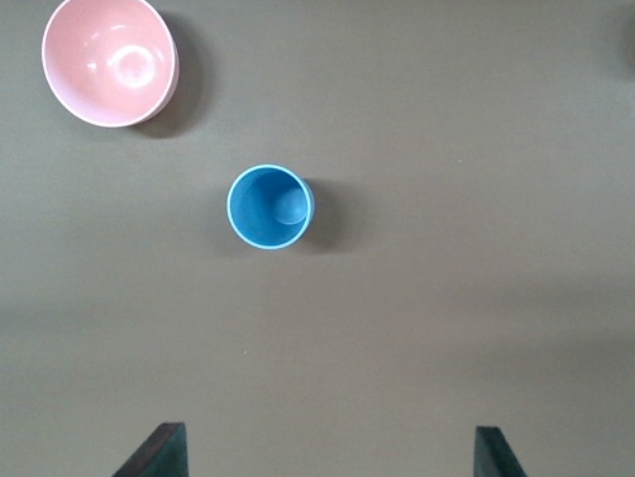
Q1. Fingertips to the cup at 270,201, what's the distance?
A1. 42 cm.

